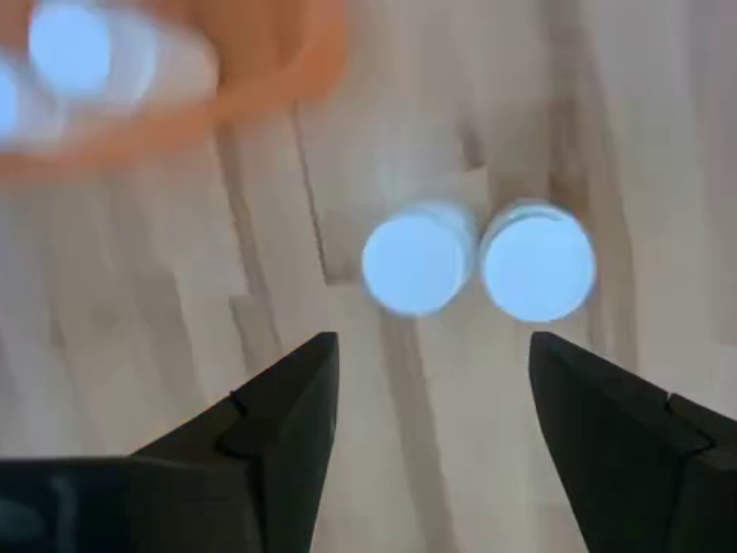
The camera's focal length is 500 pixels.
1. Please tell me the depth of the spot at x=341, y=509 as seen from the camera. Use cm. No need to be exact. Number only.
28
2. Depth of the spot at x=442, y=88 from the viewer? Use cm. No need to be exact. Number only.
23
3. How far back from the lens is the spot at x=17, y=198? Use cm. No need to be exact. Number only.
30
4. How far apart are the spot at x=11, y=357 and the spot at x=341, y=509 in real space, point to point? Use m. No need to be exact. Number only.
0.23
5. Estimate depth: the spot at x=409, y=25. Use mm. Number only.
226
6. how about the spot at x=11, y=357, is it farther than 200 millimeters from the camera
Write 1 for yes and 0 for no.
1
